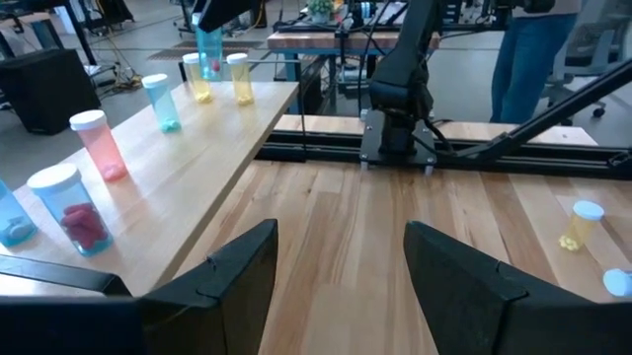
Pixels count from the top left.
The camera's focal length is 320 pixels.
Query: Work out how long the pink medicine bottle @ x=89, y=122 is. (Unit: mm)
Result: 64 mm
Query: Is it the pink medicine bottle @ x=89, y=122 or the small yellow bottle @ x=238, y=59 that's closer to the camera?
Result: the pink medicine bottle
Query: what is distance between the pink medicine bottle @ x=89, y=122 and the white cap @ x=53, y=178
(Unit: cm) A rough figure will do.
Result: 9 cm
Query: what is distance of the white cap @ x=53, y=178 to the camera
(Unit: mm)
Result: 194 mm
